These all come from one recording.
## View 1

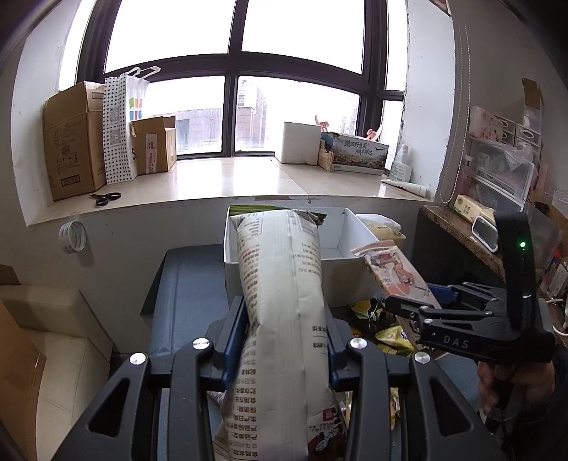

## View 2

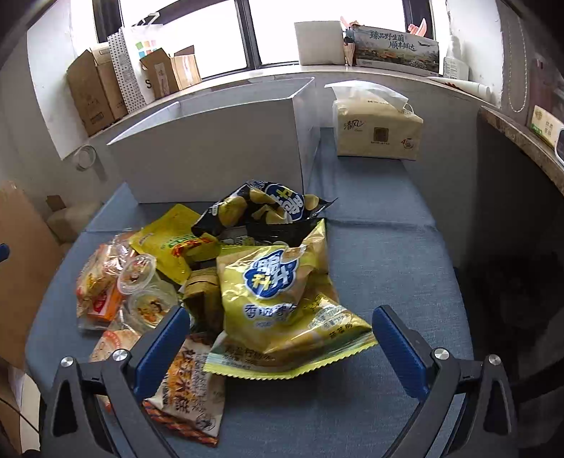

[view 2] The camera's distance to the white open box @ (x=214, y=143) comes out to 21.4 cm.
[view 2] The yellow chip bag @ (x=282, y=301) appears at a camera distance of 12.0 cm.
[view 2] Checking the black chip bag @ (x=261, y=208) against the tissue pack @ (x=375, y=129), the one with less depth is the black chip bag.
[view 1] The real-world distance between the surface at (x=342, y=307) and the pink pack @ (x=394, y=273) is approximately 19.9 cm.
